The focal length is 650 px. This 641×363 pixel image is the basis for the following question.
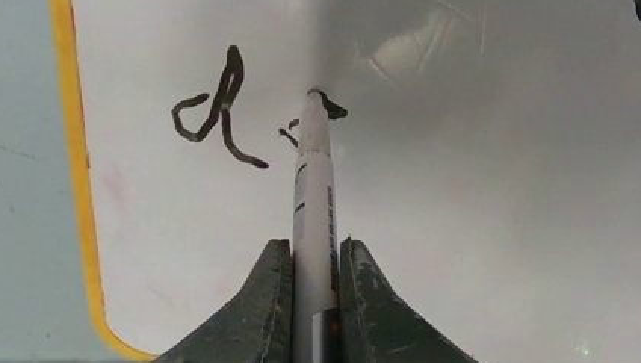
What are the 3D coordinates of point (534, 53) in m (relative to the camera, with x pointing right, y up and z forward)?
(0.058, 0.035, 0.176)

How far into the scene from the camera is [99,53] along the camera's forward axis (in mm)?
188

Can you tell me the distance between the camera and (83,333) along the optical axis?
296 mm

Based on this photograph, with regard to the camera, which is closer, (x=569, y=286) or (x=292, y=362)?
(x=292, y=362)

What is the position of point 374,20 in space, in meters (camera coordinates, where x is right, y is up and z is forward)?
(0.014, 0.043, 0.174)

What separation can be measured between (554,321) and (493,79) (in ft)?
0.34

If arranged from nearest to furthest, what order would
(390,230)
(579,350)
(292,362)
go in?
1. (292,362)
2. (390,230)
3. (579,350)

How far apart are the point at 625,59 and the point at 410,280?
102 mm

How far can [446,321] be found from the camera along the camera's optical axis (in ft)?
0.80

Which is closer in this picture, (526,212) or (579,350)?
(526,212)

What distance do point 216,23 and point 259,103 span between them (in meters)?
0.03

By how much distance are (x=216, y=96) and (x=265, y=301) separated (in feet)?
0.33

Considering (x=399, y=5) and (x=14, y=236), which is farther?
(x=14, y=236)

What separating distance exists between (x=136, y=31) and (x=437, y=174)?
0.325 ft

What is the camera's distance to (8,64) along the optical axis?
31.5 centimetres

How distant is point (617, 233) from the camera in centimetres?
21.1

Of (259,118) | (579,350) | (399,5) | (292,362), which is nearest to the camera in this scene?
(292,362)

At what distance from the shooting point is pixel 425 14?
17.3 centimetres

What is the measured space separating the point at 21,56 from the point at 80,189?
0.437ft

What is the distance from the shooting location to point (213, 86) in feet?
0.63

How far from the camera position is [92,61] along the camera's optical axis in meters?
0.19

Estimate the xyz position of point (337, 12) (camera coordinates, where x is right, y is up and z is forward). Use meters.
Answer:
(0.005, 0.045, 0.174)

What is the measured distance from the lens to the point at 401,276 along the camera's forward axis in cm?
23.1
